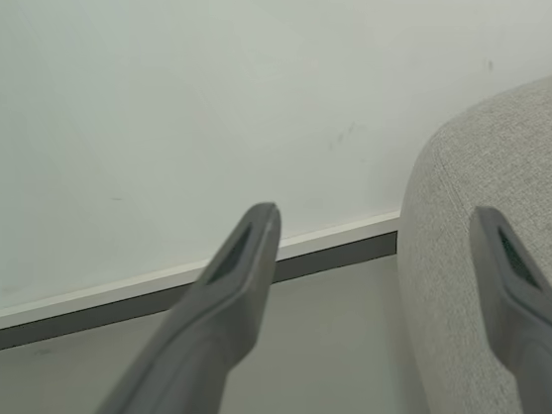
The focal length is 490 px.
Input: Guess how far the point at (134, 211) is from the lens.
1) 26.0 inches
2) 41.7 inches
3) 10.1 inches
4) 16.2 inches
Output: 1)
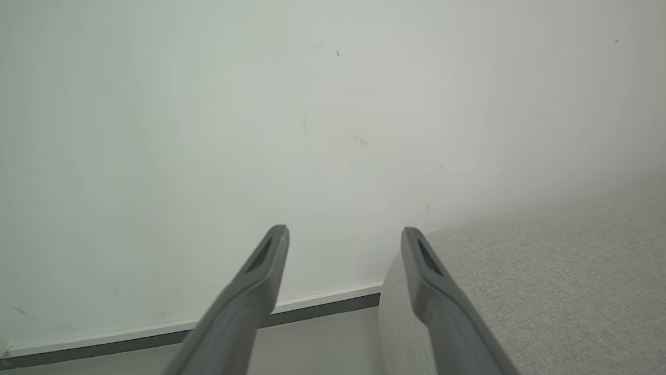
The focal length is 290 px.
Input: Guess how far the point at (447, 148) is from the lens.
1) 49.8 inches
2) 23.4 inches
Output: 2)
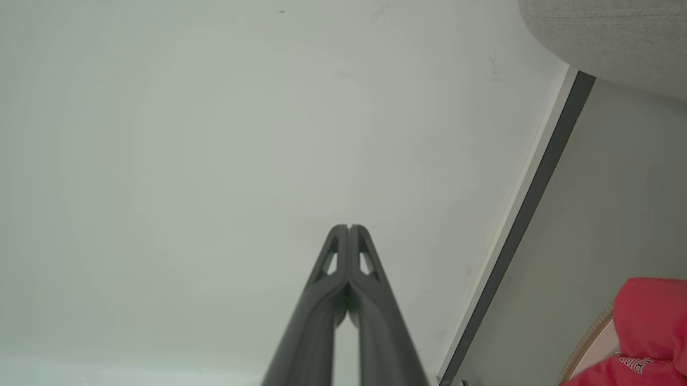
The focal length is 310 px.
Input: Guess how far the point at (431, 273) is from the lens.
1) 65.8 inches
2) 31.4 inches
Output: 2)
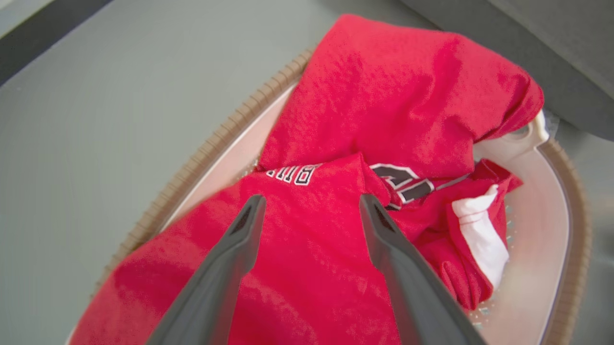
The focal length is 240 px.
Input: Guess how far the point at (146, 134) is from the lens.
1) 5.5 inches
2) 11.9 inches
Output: 2)
